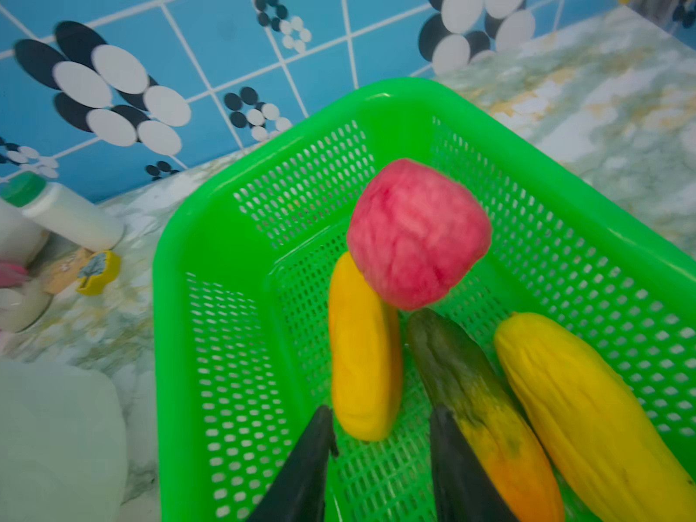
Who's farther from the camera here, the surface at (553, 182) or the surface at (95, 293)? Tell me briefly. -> The surface at (95, 293).
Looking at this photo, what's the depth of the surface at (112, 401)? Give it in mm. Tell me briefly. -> Looks like 303 millimeters.
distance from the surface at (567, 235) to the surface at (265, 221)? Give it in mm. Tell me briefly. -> Around 252 millimeters, point to point.
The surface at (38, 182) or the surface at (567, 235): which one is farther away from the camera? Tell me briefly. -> The surface at (38, 182) is further away.
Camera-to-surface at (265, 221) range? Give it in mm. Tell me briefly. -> 298 millimeters from the camera.
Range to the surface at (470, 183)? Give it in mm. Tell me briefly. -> About 232 millimeters from the camera.
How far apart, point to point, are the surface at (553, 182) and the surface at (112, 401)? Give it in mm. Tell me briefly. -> About 413 millimeters, straight-line.
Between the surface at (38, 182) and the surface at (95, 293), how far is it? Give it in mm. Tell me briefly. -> Around 134 millimeters, point to point.
